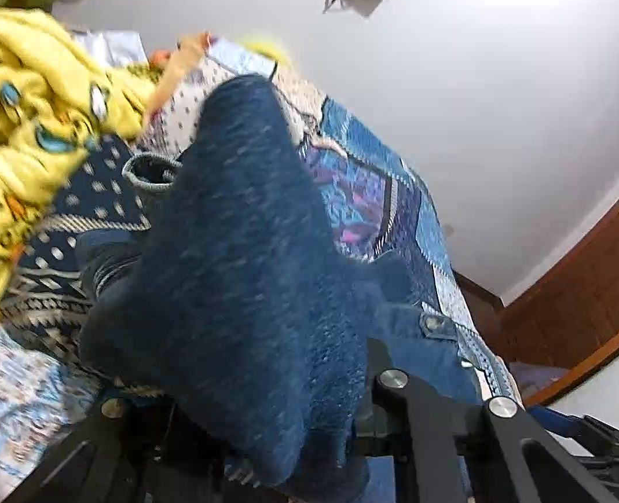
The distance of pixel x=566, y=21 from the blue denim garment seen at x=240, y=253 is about 1894 millimetres.
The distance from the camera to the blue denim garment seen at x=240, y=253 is 56 millimetres.
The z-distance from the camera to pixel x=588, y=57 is 1159 millimetres.
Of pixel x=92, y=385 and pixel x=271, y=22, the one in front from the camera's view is pixel x=92, y=385.
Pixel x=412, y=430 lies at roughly 65 millimetres from the camera.
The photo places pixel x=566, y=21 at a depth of 1062 millimetres.
